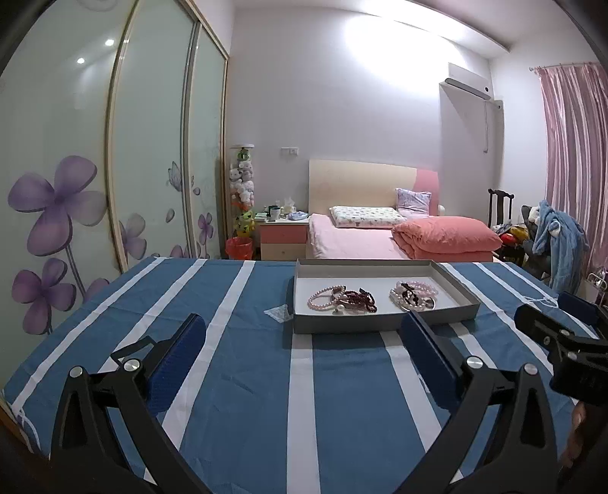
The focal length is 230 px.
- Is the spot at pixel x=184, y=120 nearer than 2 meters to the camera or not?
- yes
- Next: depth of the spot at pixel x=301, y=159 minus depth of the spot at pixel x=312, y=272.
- 1.76 meters.
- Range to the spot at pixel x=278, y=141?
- 2.20 meters or so.
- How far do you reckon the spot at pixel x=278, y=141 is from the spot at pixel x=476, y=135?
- Around 2.53 meters, point to point.
